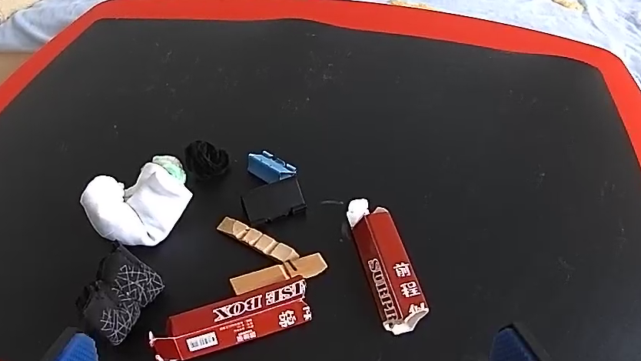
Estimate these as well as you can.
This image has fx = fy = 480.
Can the hand, opened 50 mm, get around the long red carton at (237, 319)?
yes
How far do you reckon the long red carton at (237, 319) is from the blue clip at (263, 167)? No need to be exact.
roughly 128 mm
